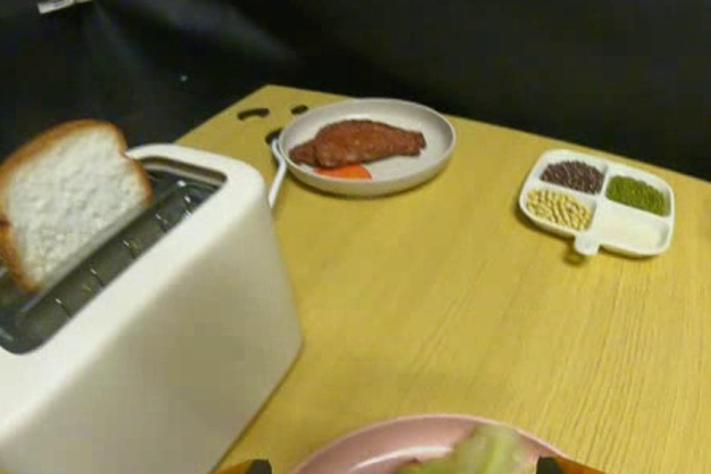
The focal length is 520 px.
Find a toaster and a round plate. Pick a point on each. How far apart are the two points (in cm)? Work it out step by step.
Toaster: pixel (97, 379), depth ≈ 18.2 cm
Round plate: pixel (401, 172), depth ≈ 56.3 cm
Offset in the image plane ≈ 20.8 cm
Depth offset = 56.3 − 18.2 = 38.1 cm
Distance = √(offset in the image plane² + depth offset²) = √(20.8² + 38.1²) = 43.4 cm
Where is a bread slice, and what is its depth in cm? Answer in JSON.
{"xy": [69, 185], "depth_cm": 21.9}
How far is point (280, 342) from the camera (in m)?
0.325
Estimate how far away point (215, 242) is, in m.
0.233
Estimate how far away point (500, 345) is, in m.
0.388
